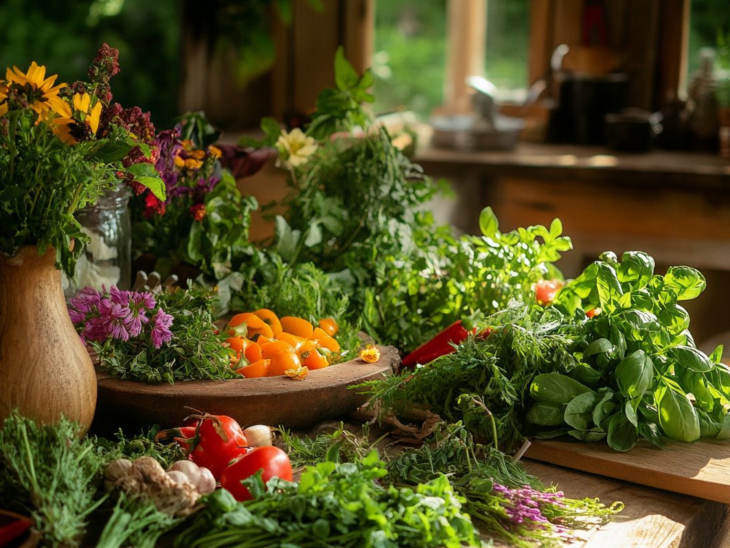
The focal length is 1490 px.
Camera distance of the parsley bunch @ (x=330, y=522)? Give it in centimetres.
143.5 cm.
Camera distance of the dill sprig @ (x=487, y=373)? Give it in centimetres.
169.4 cm.
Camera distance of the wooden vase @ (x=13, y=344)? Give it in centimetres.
154.8 cm.
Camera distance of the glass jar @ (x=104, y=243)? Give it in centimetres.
185.6 cm.
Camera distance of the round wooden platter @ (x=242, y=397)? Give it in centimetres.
166.5 cm.
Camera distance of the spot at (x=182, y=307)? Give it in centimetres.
181.7 cm.
